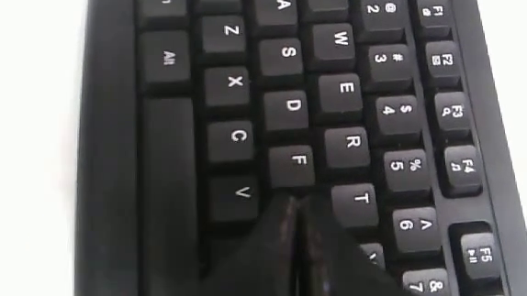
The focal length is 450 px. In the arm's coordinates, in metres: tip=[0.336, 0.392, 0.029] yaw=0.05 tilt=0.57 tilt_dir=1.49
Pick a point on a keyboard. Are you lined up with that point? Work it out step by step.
Keyboard: pixel (268, 58)
Going straight down, the gripper lands at: (291, 246)
Gap right in the picture ≈ -0.009 m
Gap up in the picture ≈ 0.063 m
Picture right, in the arm's axes = (cos(yaw), sin(yaw)) = (cos(0.05), sin(0.05)) = (0.999, 0.050)
Picture up, in the arm's axes = (-sin(yaw), cos(yaw)) = (-0.050, 0.999)
Move = gap right * picture right + gap up * picture up = -0.009 * (0.999, 0.050) + 0.063 * (-0.050, 0.999) = (-0.012, 0.062) m
Goal = tip + move = (0.336, 0.392) + (-0.012, 0.062) = (0.324, 0.454) m
Distance to move = sqrt((-0.012)^2 + 0.062^2) = 0.063 m
Lined up (within 0.02 m)? 0.063 >= 0.02, so no
